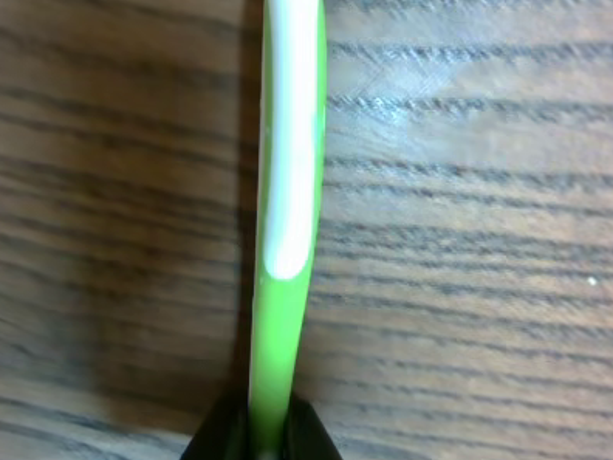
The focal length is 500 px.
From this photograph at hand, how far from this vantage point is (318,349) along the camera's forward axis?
0.314 feet

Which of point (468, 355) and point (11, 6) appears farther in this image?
point (468, 355)

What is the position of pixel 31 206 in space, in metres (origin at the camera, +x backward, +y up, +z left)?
(-0.083, 0.004, 0.048)

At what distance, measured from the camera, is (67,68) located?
0.261ft

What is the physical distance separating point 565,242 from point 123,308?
0.083 metres

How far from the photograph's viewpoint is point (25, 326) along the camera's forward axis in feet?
0.286

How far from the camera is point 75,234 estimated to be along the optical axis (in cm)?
8.5

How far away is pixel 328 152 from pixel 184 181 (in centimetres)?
2.5

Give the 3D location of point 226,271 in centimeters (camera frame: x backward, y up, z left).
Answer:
(-9.0, -0.8, 1.5)

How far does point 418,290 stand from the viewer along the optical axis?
96mm

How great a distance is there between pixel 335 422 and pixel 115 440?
0.142ft

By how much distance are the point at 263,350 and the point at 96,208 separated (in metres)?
0.038

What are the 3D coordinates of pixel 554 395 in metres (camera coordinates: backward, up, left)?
(-0.104, -0.033, -0.050)

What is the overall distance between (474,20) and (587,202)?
0.039 meters

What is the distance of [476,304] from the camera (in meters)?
0.098

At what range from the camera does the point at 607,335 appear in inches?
4.06

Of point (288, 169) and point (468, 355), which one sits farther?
point (468, 355)

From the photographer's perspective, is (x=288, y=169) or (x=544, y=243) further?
(x=544, y=243)

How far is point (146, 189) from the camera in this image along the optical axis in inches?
3.34

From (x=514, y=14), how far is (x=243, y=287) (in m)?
0.066

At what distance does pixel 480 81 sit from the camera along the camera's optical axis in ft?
0.293
